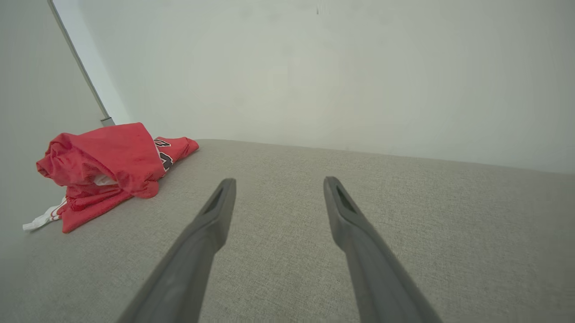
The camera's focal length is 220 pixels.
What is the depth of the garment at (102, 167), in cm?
35.0
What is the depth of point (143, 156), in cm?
35.9
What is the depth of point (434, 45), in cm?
39.0
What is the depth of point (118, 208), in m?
0.341
